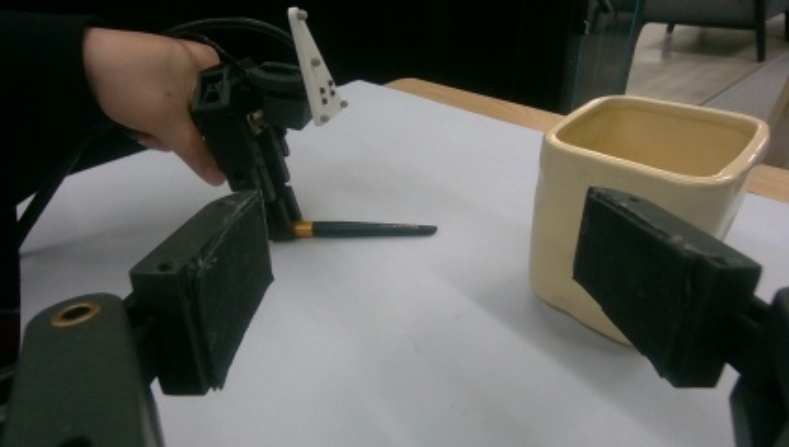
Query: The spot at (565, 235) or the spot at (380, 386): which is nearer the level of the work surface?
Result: The spot at (380, 386)
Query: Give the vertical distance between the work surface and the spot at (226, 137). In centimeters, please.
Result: 10.6 centimetres
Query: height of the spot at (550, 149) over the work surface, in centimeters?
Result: 10.7 centimetres
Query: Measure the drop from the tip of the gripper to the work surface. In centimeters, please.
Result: 13.0 centimetres
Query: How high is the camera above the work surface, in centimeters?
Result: 20.1 centimetres
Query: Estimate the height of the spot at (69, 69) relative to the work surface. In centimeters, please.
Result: 15.3 centimetres
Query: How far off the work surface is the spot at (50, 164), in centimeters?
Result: 8.9 centimetres
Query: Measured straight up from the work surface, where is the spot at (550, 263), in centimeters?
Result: 4.0 centimetres
